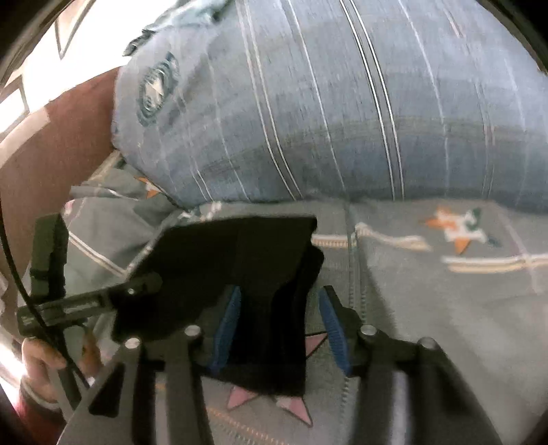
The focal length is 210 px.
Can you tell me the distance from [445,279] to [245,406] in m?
0.193

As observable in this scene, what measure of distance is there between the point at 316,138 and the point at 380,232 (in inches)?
5.78

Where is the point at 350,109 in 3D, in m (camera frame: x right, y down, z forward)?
(0.089, -0.158, 0.220)

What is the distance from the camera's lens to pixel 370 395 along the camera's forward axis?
45 millimetres

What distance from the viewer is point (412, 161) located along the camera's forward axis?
224mm

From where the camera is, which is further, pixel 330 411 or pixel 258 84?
pixel 258 84

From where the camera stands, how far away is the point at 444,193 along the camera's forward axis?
22.7 cm

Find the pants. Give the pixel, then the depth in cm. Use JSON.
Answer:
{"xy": [223, 253], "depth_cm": 16.3}

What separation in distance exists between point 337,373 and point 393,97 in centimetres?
29.3

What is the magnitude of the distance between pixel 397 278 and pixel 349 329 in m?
0.102

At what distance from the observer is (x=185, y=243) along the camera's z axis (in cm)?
18.9

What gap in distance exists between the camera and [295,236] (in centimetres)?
14.8

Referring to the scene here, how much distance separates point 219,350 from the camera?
72 mm

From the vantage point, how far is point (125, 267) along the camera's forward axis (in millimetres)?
314

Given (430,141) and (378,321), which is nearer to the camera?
(378,321)

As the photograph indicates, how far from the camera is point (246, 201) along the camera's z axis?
34.9 cm

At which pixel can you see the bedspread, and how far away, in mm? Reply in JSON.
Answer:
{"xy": [428, 325], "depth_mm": 118}

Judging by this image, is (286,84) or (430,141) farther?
(286,84)

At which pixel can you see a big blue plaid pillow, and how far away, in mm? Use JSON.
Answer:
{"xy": [343, 103], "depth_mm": 219}

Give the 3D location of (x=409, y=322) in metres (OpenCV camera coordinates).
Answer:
(0.097, 0.065, 0.126)
